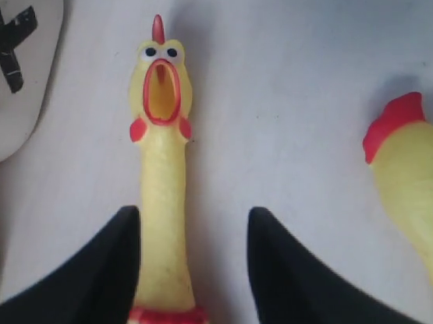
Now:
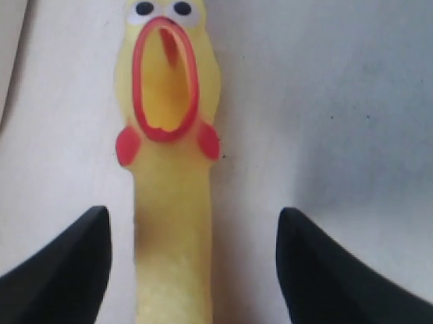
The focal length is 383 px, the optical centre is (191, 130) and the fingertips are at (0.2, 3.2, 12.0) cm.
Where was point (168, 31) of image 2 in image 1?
[164, 66]
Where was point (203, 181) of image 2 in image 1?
[181, 151]
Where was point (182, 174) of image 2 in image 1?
[170, 146]
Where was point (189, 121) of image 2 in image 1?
[174, 116]
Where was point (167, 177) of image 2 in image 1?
[162, 146]
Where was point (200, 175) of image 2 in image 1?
[180, 147]
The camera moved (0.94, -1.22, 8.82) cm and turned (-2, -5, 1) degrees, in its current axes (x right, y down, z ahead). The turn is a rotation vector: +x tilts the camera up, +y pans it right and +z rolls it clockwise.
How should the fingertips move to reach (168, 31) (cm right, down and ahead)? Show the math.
In image 1: (164, 66)
Lens distortion: small
Corrected for the turn = (164, 66) rotated by (2, 5, -1) degrees = (196, 53)
Disparity in x = 196 - 168 = 28 px
Pixels from centre = 196 - 191 = 5 px
Depth = (focal length * move right - pixels from centre * move ahead) / disparity = (383 * 0.94 - 5 * 8.82) / 28 = (360.02 - 44.1) / 28 = 315.92 / 28 = 11.3 cm
Right of the camera = (x - centre x) * depth / focal length = (168 - 191) * 11.3 / 383 = -0.7 cm
Down from the camera = (y - centre y) * depth / focal length = (31 - 130) * 11.3 / 383 = -2.9 cm
From the fingertips = (right, down, depth) - fingertips = (-0.7, -2.9, 11.3) - (0.2, 3.2, 12.0) = (-0.9, -6.1, -0.7) cm
Is that point where the fingertips would close? no
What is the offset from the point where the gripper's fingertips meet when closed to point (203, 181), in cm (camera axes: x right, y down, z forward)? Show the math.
In image 1: (181, 151)
Lens distortion: small
Corrected for the turn = (181, 151) rotated by (2, 5, -1) degrees = (215, 138)
Disparity in y = 138 - 181 = -43 px
Pixels from centre = 138 - 130 = 8 px
Depth = (focal length * move down - pixels from centre * move ahead) / disparity = (383 * (-1.22) - 8 * 8.82) / (-43) = (-467.26 - 70.56) / (-43) = -537.82 / (-43) = 12.5 cm
Right of the camera = (x - centre x) * depth / focal length = (203 - 191) * 12.5 / 383 = 0.4 cm
Down from the camera = (y - centre y) * depth / focal length = (181 - 130) * 12.5 / 383 = 1.7 cm
From the fingertips = (right, down, depth) - fingertips = (0.4, 1.7, 12.5) - (0.2, 3.2, 12.0) = (0.2, -1.5, 0.5) cm
Is that point where the fingertips would close? maybe
